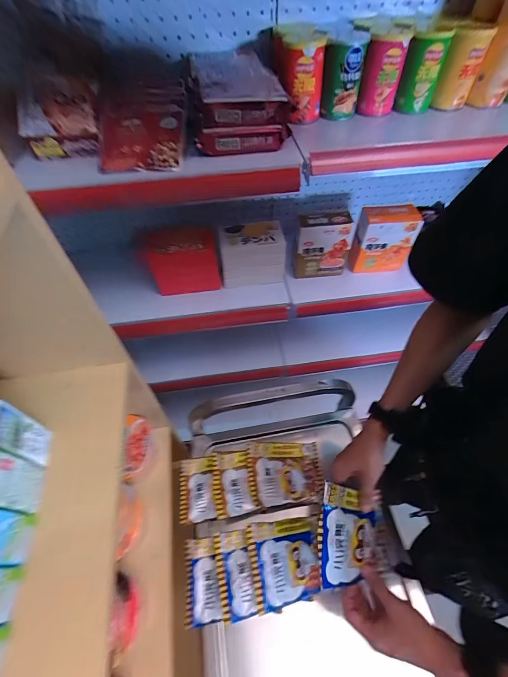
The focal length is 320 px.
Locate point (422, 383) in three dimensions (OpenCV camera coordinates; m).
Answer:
(0.248, 0.066, 0.471)

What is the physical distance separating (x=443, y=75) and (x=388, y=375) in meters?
0.736

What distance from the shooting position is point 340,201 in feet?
2.814

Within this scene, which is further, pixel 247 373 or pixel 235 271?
pixel 247 373

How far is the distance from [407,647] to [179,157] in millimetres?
721

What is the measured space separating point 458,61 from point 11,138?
2.390 ft

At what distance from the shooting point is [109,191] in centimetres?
48.3

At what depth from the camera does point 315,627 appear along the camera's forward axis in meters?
0.605

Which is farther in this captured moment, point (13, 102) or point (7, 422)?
point (13, 102)

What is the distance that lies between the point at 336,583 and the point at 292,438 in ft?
1.068

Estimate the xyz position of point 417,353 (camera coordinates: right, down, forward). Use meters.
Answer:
(0.240, 0.022, 0.468)

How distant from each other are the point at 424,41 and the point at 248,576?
0.948 metres

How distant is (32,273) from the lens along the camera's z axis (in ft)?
1.225

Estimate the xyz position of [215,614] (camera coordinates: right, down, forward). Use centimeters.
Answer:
(-6.8, 48.4, 55.9)

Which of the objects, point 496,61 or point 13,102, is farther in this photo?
point 496,61

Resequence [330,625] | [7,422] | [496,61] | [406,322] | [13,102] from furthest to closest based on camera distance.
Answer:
[406,322], [330,625], [496,61], [13,102], [7,422]

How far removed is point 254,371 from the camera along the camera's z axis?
0.987 m

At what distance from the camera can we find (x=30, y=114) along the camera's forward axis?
489mm

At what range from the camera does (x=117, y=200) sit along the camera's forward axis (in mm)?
504

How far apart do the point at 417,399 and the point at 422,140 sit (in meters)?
0.491

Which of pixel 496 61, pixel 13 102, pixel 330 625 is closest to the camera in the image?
pixel 13 102

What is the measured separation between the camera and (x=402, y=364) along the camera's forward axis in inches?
19.10

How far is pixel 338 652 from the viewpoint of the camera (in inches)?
22.99
